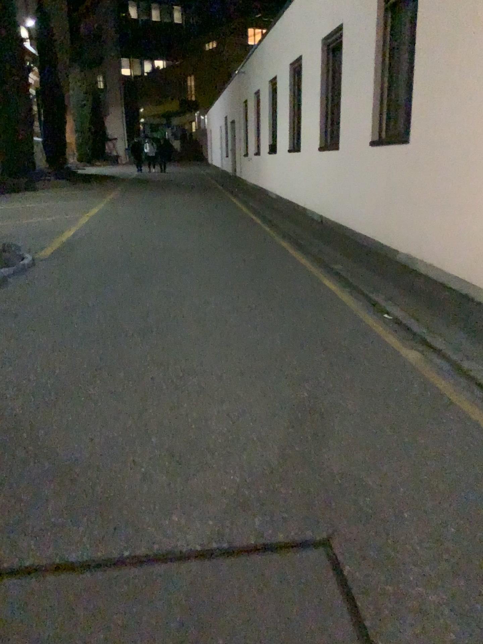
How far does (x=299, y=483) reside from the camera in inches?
90.3

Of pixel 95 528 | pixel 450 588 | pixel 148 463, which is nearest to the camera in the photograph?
pixel 450 588

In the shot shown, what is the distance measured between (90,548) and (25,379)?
1.60 metres

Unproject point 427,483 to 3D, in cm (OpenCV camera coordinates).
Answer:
(80, 72, 229)

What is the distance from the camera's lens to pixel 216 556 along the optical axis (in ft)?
6.19

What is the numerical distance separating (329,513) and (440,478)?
568 millimetres

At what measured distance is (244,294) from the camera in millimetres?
4996

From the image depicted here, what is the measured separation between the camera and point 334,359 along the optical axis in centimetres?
360

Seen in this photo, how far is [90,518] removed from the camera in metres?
2.07

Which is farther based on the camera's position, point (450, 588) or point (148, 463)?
point (148, 463)

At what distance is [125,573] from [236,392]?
4.72 ft

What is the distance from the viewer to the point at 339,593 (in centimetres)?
173

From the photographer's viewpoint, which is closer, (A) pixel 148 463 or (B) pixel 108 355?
(A) pixel 148 463

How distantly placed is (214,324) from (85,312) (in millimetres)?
1121

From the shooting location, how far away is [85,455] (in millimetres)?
2480

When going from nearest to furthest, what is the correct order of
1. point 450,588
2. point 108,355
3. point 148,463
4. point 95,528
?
point 450,588
point 95,528
point 148,463
point 108,355

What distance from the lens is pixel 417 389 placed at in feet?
10.4

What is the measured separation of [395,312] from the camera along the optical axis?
4523mm

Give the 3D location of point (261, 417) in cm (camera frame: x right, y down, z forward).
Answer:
(11, 55, 285)

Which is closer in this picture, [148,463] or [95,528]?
[95,528]

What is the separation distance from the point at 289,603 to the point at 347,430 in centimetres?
114

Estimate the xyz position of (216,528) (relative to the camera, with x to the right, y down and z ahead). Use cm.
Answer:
(-9, 81, 202)

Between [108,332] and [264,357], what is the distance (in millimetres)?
1243
